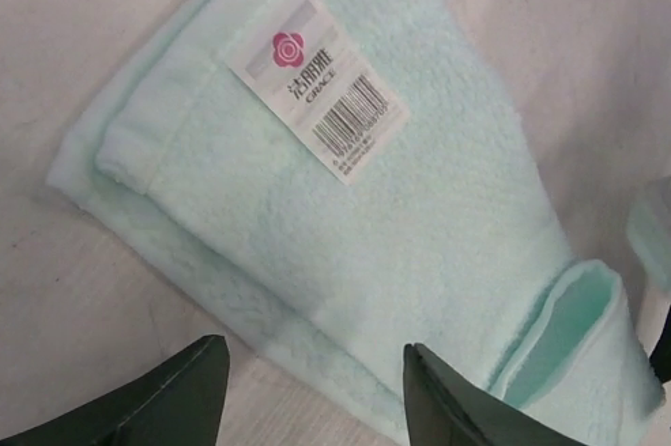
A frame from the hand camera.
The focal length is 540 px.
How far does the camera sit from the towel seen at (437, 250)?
Approximately 21 cm.
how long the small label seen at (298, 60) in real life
Approximately 6 cm.
